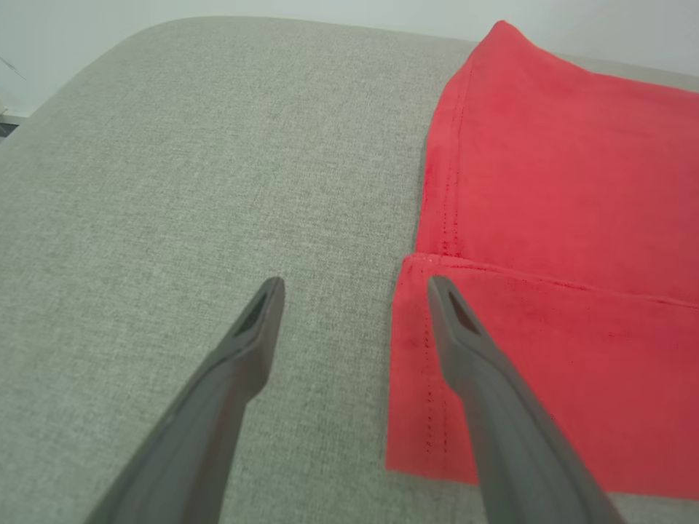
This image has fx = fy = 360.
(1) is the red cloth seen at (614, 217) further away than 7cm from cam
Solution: Yes
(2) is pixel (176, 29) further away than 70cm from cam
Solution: No
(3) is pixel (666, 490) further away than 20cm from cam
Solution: No
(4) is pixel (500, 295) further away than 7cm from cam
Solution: Yes
